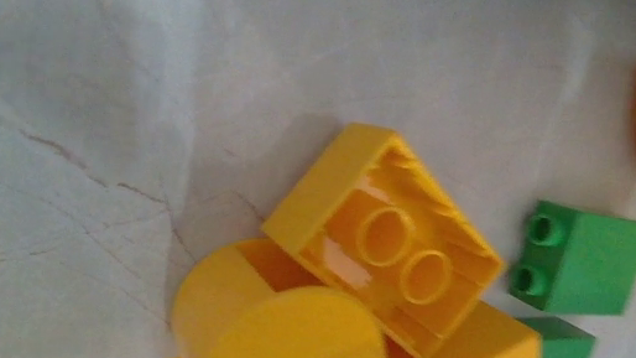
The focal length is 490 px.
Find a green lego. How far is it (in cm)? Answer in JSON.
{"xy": [577, 266], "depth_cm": 14.2}
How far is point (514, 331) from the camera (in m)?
0.120
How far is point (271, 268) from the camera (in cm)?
10.0
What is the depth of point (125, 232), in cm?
10.1
